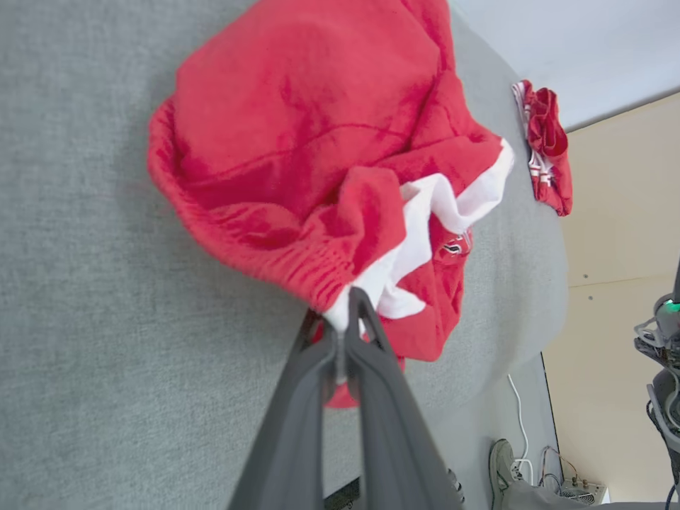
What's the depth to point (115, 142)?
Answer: 12.5cm
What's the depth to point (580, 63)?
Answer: 93.2cm
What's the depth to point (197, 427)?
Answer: 13.0cm
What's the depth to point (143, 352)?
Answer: 12.1cm
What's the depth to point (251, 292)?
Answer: 15.3cm
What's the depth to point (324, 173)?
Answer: 14.2cm
